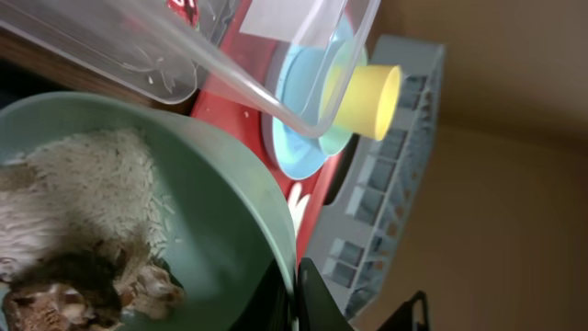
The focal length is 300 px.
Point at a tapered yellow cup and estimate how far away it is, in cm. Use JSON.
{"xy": [364, 116], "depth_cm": 28.2}
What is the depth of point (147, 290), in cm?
13.6
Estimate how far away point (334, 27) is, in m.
0.158
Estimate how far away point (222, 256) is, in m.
0.137
